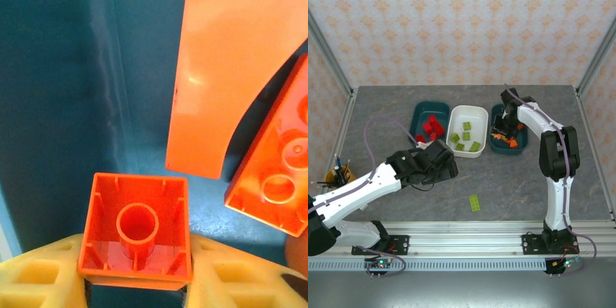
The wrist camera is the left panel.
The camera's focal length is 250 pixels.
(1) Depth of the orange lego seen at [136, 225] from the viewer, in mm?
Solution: Approx. 89 millimeters
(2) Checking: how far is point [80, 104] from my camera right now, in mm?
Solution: Approx. 109 millimeters
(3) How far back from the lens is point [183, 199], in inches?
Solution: Approx. 3.2 inches
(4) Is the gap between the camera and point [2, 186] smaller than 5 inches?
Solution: Yes
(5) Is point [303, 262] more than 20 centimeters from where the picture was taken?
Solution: No
